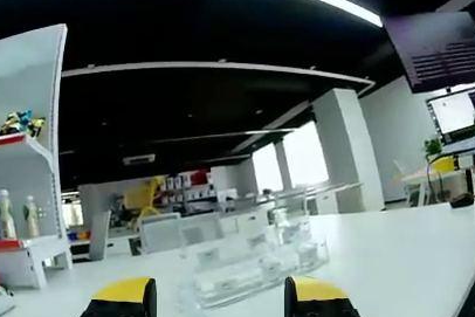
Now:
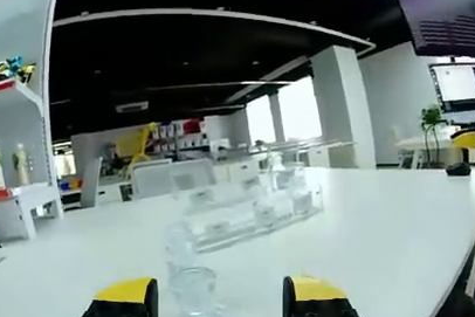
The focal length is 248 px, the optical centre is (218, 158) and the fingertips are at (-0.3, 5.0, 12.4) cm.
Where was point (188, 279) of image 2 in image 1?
out of view
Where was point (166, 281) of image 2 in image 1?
out of view
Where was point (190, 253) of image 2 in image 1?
[199, 311]
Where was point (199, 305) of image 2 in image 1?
out of view
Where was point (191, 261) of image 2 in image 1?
out of view
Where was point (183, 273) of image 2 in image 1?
out of view
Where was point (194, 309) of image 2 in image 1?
out of view
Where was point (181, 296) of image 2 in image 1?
out of view
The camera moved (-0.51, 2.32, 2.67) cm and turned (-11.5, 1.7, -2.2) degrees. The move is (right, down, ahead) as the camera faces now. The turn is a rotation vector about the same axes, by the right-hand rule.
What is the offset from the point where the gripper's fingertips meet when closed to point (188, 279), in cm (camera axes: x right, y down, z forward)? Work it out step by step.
Match in image 1: out of view, so can't triangulate
Depth ≈ 17.5 cm
Right of the camera ≈ -2.3 cm
Down from the camera ≈ 9.4 cm
From the fingertips = (right, down, depth) - fingertips = (-2.3, 9.4, 17.5) - (-0.3, 5.0, 12.4) = (-2.0, 4.4, 5.1) cm
Would closing now pinch that exact spot? no
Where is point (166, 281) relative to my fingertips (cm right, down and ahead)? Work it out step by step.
Match in image 1: out of view, so can't triangulate
Depth ≈ 33.8 cm
Right of the camera ≈ -7.9 cm
Down from the camera ≈ 18.6 cm
From the fingertips = (right, down, depth) - fingertips = (-7.9, 18.6, 33.8) - (-0.3, 5.0, 12.4) = (-7.6, 13.6, 21.4) cm
Would closing now pinch that exact spot? no
